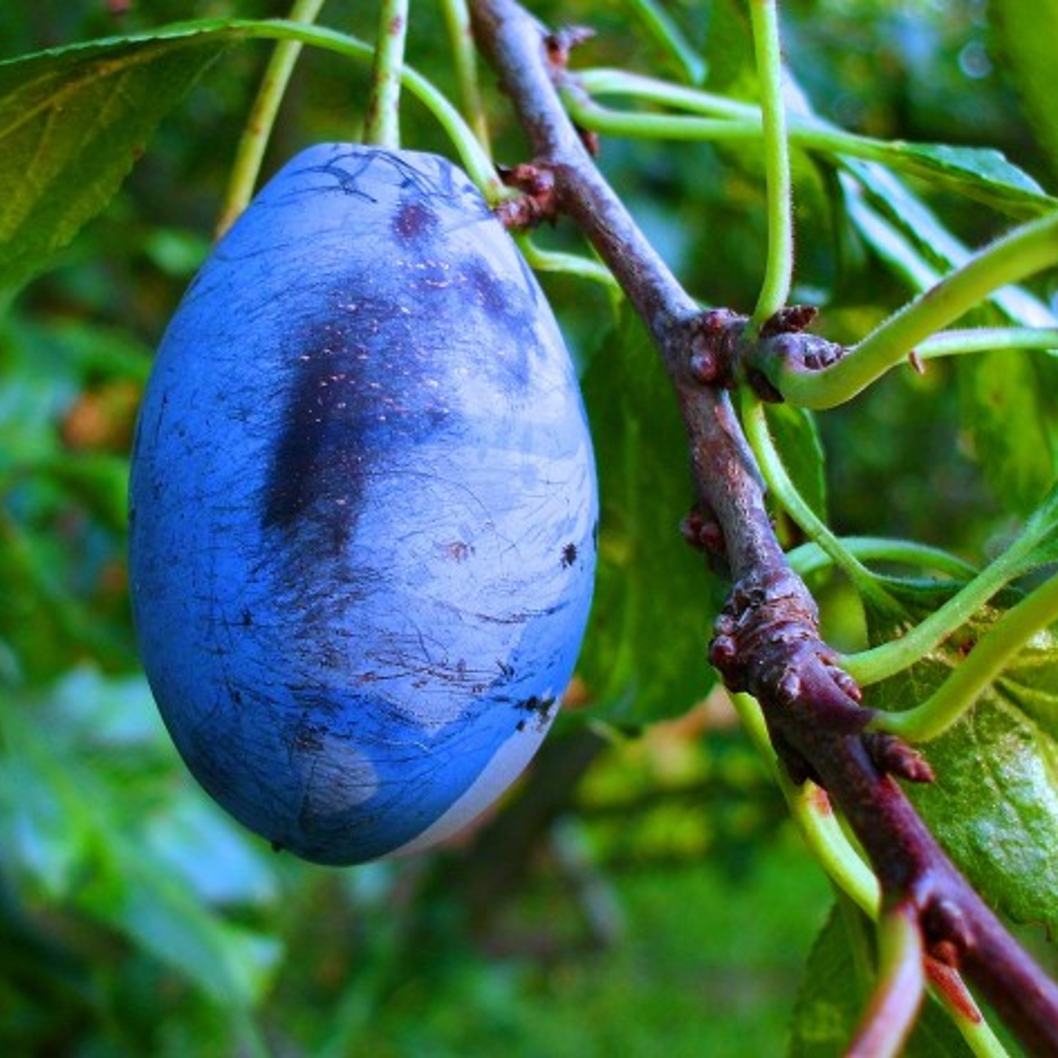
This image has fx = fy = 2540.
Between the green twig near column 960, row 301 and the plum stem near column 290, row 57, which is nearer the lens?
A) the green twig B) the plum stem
A
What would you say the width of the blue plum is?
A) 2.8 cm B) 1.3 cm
A
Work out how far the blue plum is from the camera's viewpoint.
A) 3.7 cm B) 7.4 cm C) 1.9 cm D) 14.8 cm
D
